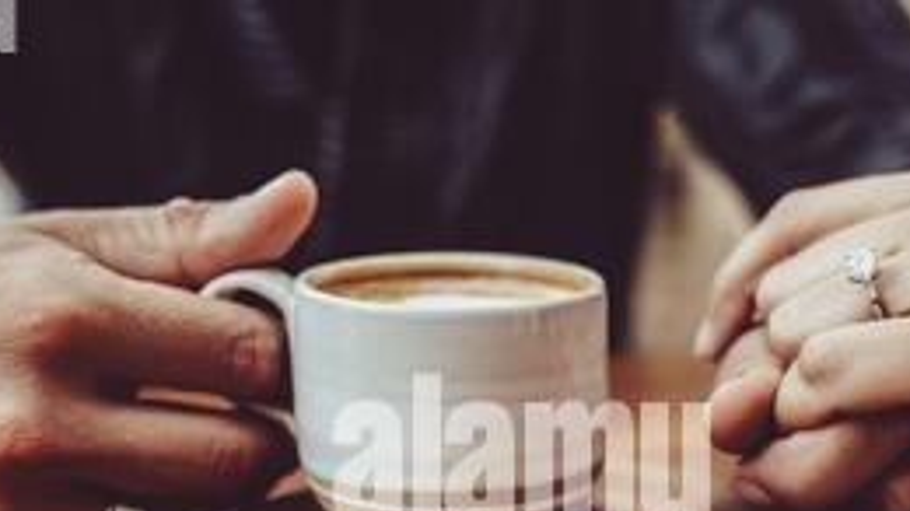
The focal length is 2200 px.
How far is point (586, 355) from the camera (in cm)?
62.1
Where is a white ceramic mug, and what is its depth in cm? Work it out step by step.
Position in the image: (435, 383)
Endpoints: (204, 292), (600, 404)
Size in the image = √((600 − 204)² + (404 − 292)²) = 412 px
Real size ≈ 11.3 cm
Depth = focal length × real size ÷ size in the image = 2200 × 11.3 ÷ 412 = 60.3 cm
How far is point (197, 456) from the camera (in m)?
0.638
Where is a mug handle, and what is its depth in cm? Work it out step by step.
Position in the image: (260, 288)
Endpoints: (211, 281), (295, 302)
Size in the image = √((295 − 211)² + (302 − 281)²) = 87 px
Real size ≈ 2.5 cm
Depth = focal length × real size ÷ size in the image = 2200 × 2.5 ÷ 87 = 63.2 cm
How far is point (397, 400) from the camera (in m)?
0.602
